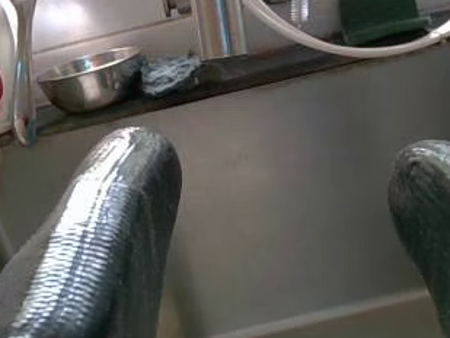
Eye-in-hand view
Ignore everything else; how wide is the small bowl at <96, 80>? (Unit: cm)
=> About 7.6 centimetres across.
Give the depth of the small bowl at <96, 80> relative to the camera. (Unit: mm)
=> I'd say 441 millimetres.
